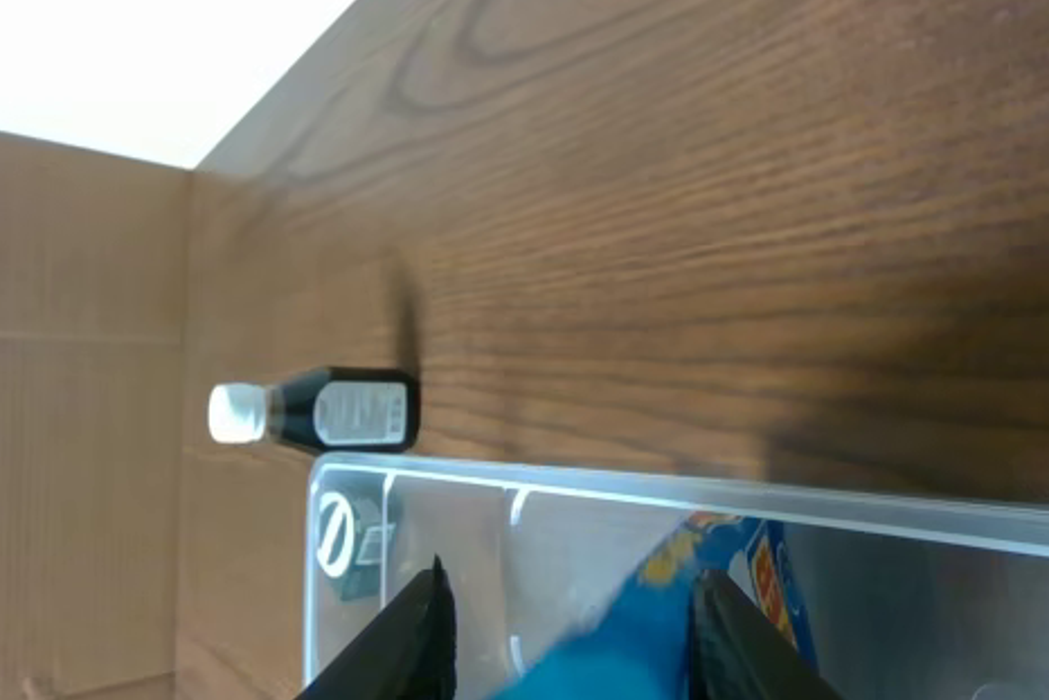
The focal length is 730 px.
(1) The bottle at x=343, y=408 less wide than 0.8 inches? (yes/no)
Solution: No.
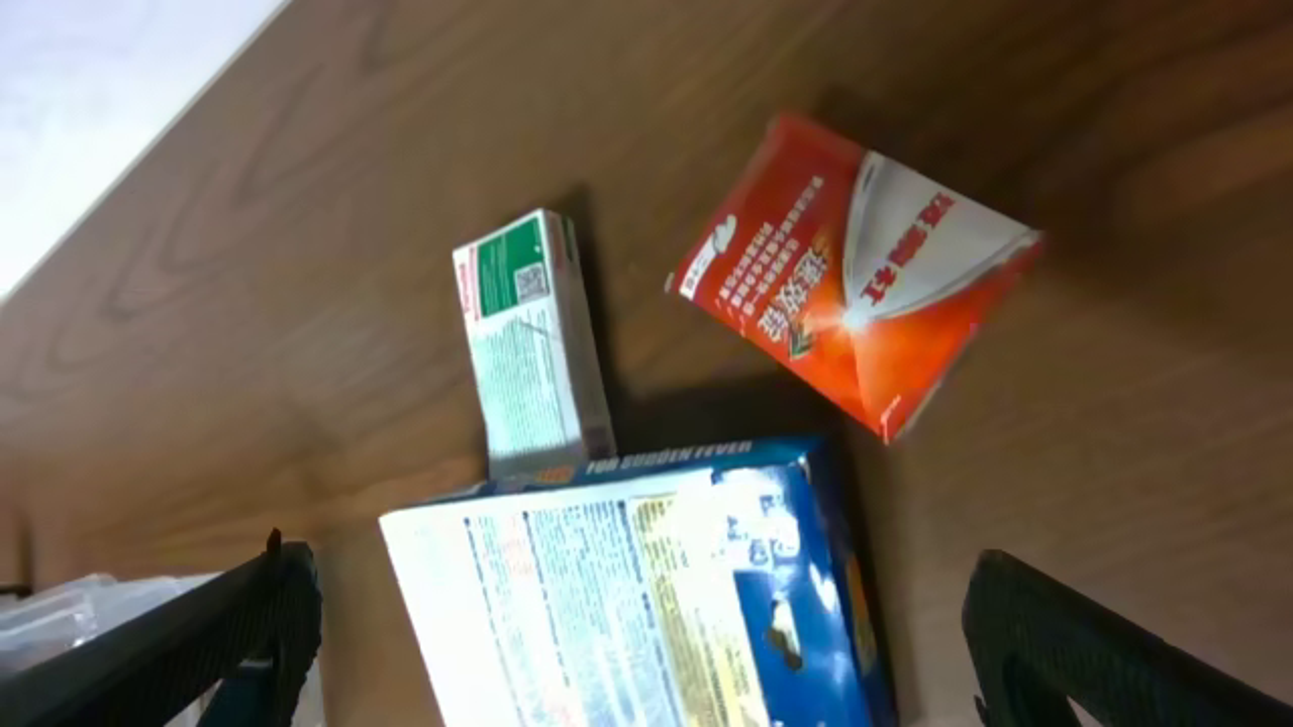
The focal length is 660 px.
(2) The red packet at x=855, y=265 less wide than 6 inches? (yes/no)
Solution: Yes.
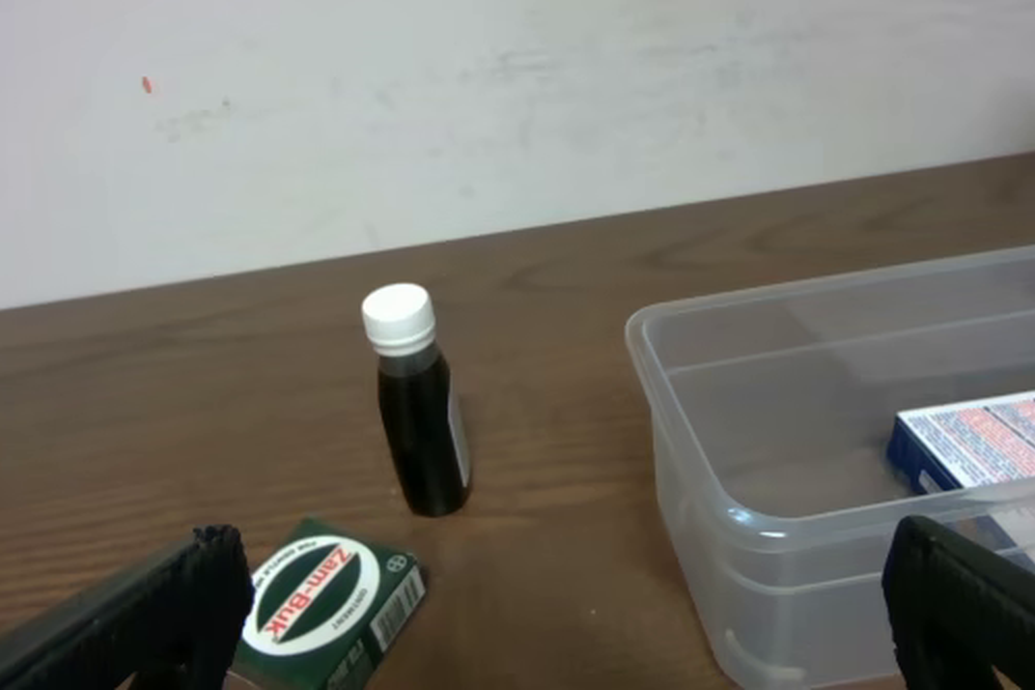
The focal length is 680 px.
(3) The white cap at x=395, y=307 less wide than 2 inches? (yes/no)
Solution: Yes.
